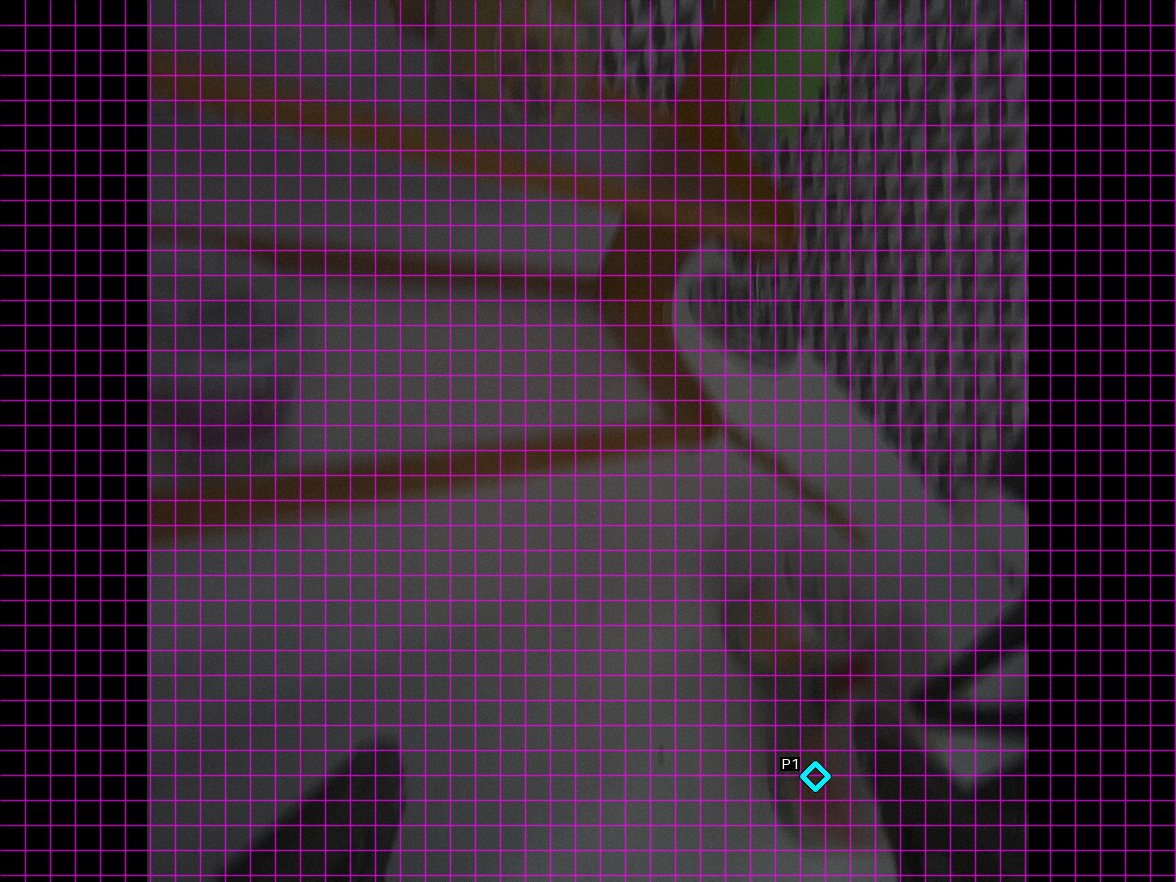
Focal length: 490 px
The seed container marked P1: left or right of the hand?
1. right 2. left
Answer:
1.
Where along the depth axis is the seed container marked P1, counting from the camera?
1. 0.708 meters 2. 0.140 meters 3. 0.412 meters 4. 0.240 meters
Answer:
4.
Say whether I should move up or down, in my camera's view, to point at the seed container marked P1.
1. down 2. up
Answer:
1.
